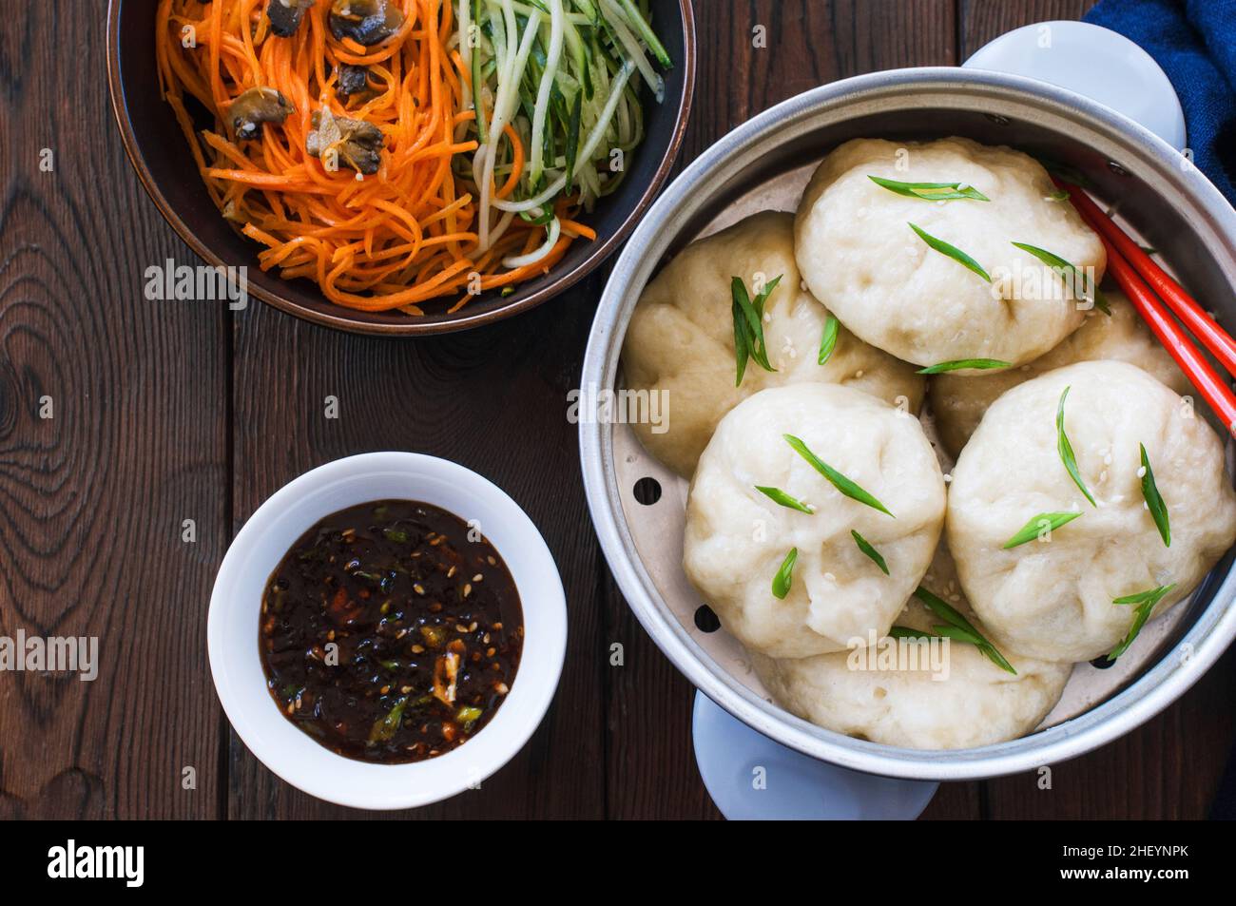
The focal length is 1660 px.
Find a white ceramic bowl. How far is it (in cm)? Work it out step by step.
Location: (279, 542)
Edge pixels: (243, 740), (526, 514)
Size in the image = sqrt((526 - 243)**2 + (740 - 514)**2) = 362 px
Actual size ~ 10.7 cm
Depth = focal length * actual size / size in the image = 1660 * 10.7 / 362 = 49.1 cm
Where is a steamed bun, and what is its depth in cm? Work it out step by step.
Location: (917, 686)
Edge pixels: (764, 684), (1063, 688)
Size in the image = sqrt((1063 - 764)**2 + (688 - 684)**2) = 299 px
Actual size ~ 8.4 cm
Depth = focal length * actual size / size in the image = 1660 * 8.4 / 299 = 46.6 cm
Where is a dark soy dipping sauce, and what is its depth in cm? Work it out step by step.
Location: (390, 632)
Edge pixels: (271, 694), (506, 570)
Size in the image = sqrt((506 - 271)**2 + (694 - 570)**2) = 266 px
Actual size ~ 8.0 cm
Depth = focal length * actual size / size in the image = 1660 * 8.0 / 266 = 49.9 cm
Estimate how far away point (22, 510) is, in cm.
55.2
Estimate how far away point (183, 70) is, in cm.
49.5
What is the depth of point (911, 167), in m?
0.46
